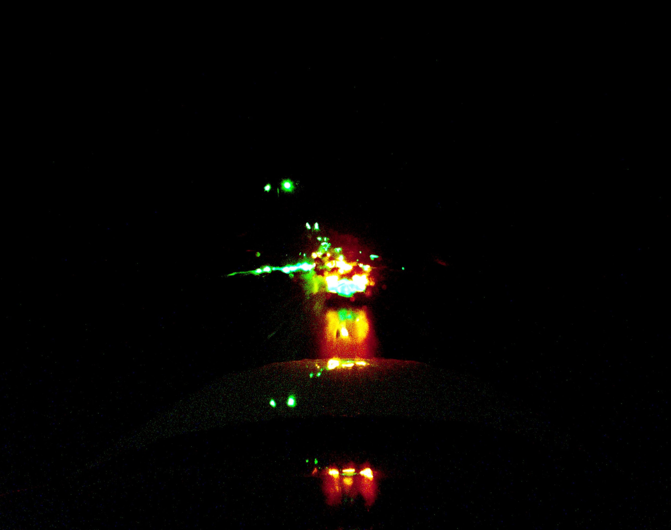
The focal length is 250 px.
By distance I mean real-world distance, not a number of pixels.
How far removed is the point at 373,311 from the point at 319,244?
167 ft

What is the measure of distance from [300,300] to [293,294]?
1953 millimetres

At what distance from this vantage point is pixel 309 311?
7879 millimetres

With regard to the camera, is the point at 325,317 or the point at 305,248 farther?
the point at 305,248

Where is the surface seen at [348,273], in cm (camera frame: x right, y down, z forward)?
(32, 40, 997)

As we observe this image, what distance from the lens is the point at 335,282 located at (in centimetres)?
991

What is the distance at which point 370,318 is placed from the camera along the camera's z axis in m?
6.76

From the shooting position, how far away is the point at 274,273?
2407cm

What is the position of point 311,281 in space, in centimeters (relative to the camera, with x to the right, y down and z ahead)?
(-650, 409, 5753)

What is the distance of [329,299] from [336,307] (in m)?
1.55

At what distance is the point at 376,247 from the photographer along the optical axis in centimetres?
5451

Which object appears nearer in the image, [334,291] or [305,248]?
[334,291]

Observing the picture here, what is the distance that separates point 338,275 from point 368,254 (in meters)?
45.2

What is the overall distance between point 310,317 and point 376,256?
48.5 meters

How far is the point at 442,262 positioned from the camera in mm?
25845

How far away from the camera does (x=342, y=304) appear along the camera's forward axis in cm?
936

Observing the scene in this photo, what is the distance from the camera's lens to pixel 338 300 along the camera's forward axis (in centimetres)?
999

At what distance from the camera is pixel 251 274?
60.9 feet

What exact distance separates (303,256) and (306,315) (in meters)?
50.9

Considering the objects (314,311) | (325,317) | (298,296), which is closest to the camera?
(325,317)

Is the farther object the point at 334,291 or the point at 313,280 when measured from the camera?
the point at 313,280

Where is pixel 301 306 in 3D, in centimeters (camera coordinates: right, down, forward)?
(-141, 154, 907)

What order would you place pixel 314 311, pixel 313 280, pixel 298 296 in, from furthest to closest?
pixel 313 280, pixel 298 296, pixel 314 311
